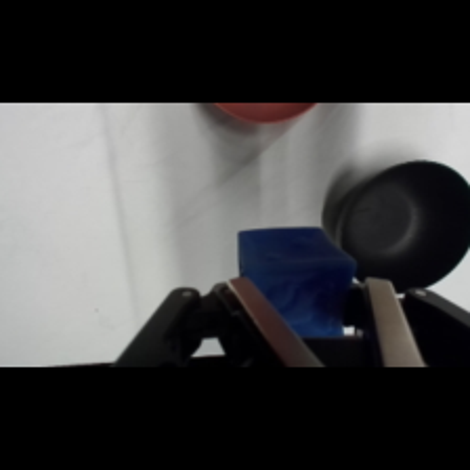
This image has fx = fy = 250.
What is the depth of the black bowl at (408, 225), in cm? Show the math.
True span ≈ 16.9 cm
Opposite edges: (377, 176), (442, 277)
Apparent span = sqrt((442 - 377)^2 + (277 - 176)^2) = 120 px
Distance from the camera = focal length * true span / apparent span = 250 * 16.9 / 120 = 35.2 cm
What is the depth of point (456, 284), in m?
0.418
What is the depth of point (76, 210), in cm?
36.2
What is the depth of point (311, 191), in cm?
36.9
